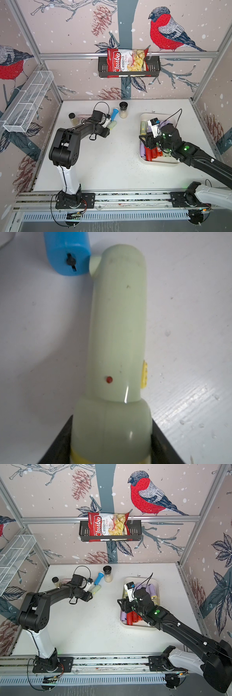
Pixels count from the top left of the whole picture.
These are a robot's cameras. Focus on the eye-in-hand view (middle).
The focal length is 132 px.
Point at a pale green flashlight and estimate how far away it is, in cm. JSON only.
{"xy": [117, 321], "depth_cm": 7.7}
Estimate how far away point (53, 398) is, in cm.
10.9
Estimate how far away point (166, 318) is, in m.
0.115
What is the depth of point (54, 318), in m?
0.110
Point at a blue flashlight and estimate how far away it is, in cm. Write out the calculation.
Pixel: (67, 252)
Endpoints: (46, 252), (90, 252)
Size in pixels = 90 − 46 = 44 px
Physical size ≈ 2.8 cm
Distance = focal length × physical size / size in pixels = 132 × 2.8 / 44 = 8.4 cm
